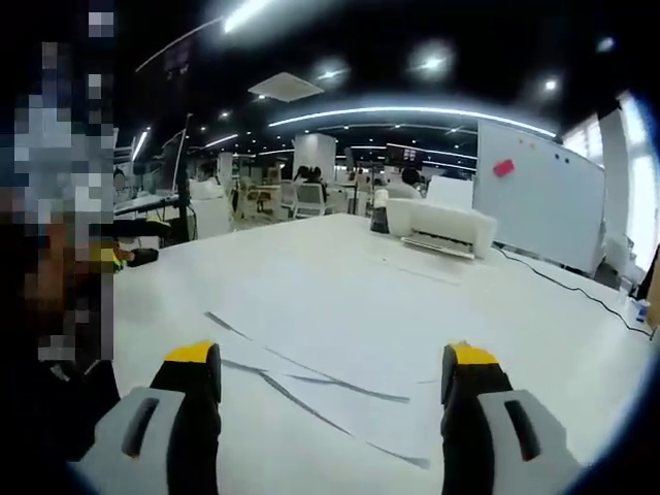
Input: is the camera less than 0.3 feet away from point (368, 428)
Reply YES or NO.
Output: NO.
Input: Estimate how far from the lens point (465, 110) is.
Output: 8.9 feet.
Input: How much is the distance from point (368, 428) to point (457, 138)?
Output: 19.9 feet.
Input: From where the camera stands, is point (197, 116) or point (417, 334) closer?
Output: Point (417, 334).
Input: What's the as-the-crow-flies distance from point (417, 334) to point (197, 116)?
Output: 17.7 feet.
